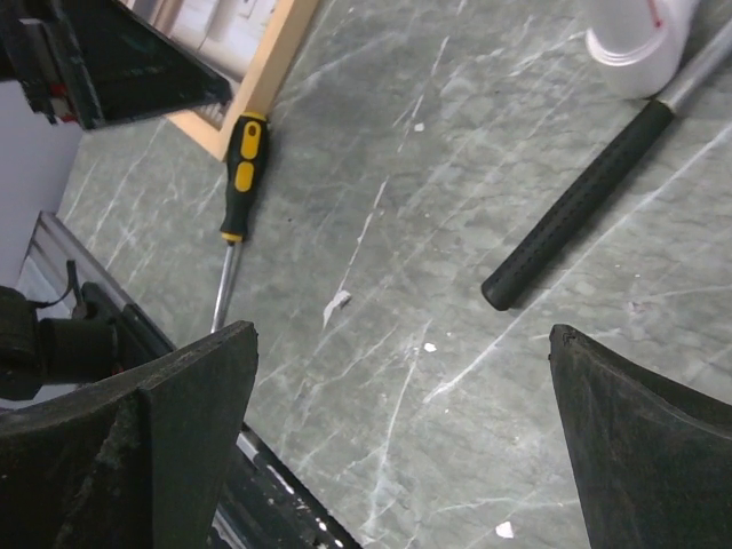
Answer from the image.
which way to nudge the arm for the screwdriver, left or right
Tell me briefly. -> Easy: left.
